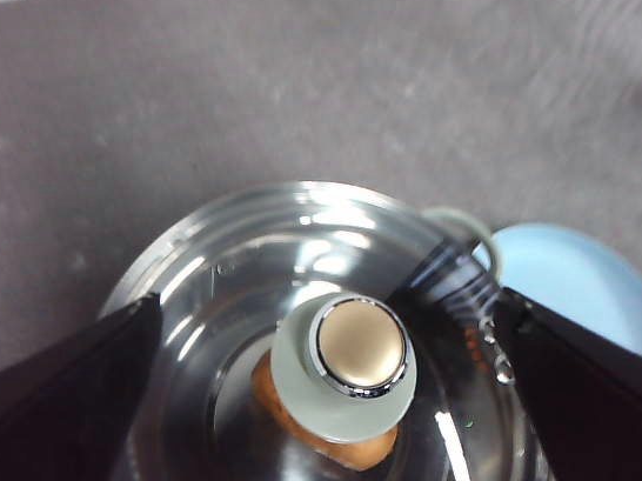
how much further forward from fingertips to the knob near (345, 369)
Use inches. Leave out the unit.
3.0

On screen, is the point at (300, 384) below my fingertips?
yes

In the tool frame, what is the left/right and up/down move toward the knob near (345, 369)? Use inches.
0.3 to the right, 3.1 down

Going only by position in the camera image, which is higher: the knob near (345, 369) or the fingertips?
the fingertips

